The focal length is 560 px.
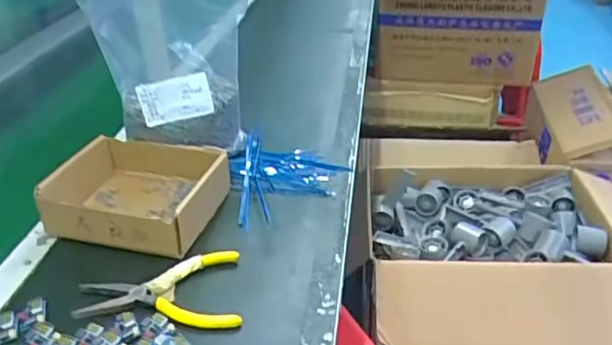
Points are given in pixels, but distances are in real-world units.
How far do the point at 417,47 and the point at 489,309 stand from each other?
992mm

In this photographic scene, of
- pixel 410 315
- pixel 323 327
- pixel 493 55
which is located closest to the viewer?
pixel 323 327

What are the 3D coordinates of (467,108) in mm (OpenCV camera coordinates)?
(528, -208, 1842)

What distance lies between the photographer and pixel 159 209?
0.648m

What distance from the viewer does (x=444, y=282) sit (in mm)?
1053

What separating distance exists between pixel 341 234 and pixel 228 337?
0.582 ft

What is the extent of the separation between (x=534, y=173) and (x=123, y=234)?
1062 mm

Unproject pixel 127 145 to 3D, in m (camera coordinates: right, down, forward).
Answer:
(-0.221, -0.034, 0.699)

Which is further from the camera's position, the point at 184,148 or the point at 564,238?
the point at 564,238

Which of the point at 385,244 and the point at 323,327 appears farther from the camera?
the point at 385,244

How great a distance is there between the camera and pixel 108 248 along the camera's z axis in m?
0.602

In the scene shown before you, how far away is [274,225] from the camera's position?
62.5 cm

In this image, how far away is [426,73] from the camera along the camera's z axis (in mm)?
1825

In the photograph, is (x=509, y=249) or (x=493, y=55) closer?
(x=509, y=249)

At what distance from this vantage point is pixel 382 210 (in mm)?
1308

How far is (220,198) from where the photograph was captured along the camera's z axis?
63.6 centimetres

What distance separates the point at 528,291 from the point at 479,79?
3.038 ft

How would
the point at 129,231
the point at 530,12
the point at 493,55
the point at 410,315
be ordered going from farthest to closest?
the point at 493,55, the point at 530,12, the point at 410,315, the point at 129,231

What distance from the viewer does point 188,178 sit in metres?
0.702

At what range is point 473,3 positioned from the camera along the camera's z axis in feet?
5.313

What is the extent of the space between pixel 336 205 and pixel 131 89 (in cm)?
27.8

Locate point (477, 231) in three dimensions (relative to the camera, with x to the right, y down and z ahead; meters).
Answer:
(0.356, 0.122, 1.173)

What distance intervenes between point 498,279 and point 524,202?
0.321 meters
